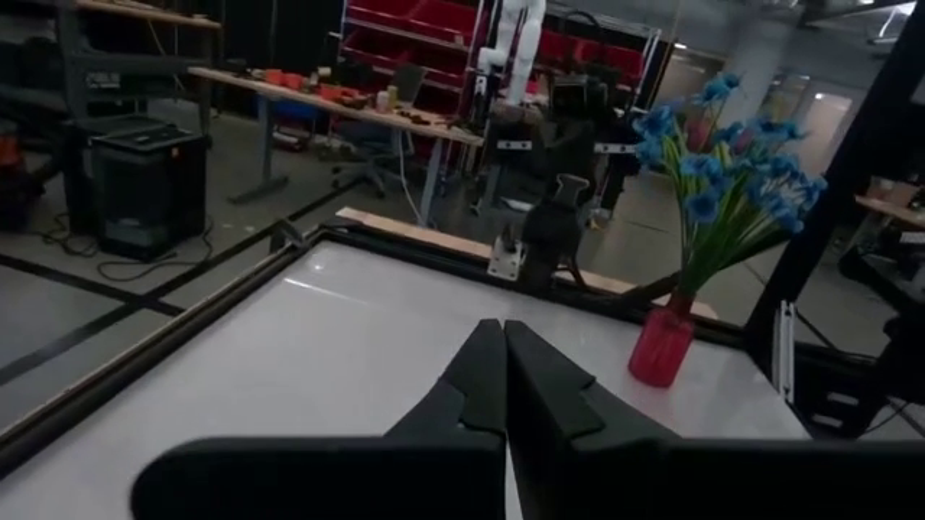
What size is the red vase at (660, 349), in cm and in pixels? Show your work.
True span ~ 12.5 cm
Edge pixels: (646, 384), (683, 295)
Span in pixels = sqrt((683 - 646)**2 + (384 - 295)**2) = 96 px
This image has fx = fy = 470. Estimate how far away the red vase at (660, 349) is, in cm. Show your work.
Depth = focal length * true span / span in pixels = 470 * 12.5 / 96 = 61.2 cm
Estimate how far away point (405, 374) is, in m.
0.525
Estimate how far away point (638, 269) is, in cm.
358.6
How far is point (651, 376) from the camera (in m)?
0.609
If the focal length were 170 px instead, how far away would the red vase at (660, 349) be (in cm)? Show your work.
Depth = focal length * true span / span in pixels = 170 * 12.5 / 96 = 22.1 cm
